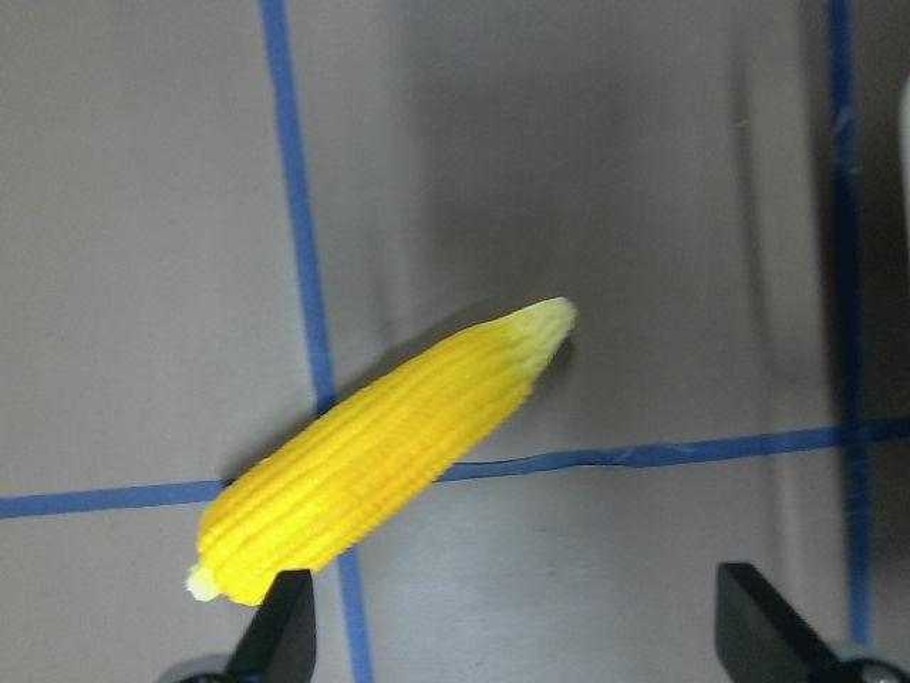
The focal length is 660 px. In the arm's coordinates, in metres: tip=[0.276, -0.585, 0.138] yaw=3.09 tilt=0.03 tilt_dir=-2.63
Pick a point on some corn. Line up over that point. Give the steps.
Corn: at (380, 447)
Where the gripper would land: (480, 436)
Error right in the picture ≈ -0.041 m
Error up in the picture ≈ 0.008 m
Picture right, in the arm's axes = (cos(yaw), sin(yaw)) = (cos(3.09), sin(3.09)) = (-0.999, 0.052)
Picture up, in the arm's axes = (-sin(yaw), cos(yaw)) = (-0.052, -0.999)
Move = error right × picture right + error up × picture up = -0.041 × (-0.999, 0.052) + 0.008 × (-0.052, -0.999) = (0.041, -0.010) m
New position = tip + move = (0.276, -0.585) + (0.041, -0.010) = (0.317, -0.595) m
Distance to move = √(0.041² + (-0.010)²) = 0.042 m
Lined up to begin with (within 0.02 m)? 0.042 ≥ 0.02, so no
